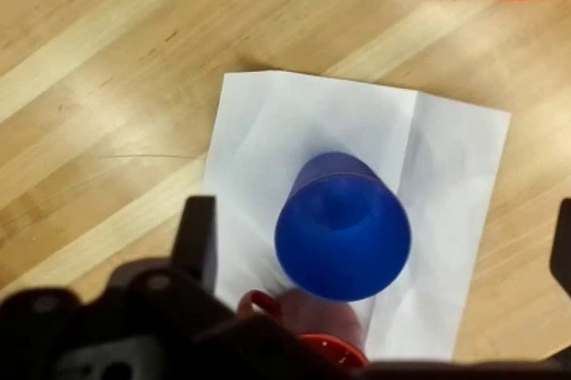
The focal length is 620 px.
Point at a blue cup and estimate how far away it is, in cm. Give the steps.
Position in the image: (342, 237)
Edge pixels: (314, 294), (374, 174)
Span in the image = sqrt((374 - 314)**2 + (294 - 174)**2) = 134 px
Actual span ~ 7.9 cm
Depth = focal length * actual span / span in the image = 620 * 7.9 / 134 = 36.6 cm
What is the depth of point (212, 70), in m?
0.451
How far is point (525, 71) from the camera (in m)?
0.434
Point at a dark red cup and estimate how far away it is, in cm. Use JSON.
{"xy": [315, 320], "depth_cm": 43.7}
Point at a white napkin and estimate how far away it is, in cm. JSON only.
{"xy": [450, 185], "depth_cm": 44.8}
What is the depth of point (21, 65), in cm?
45.9
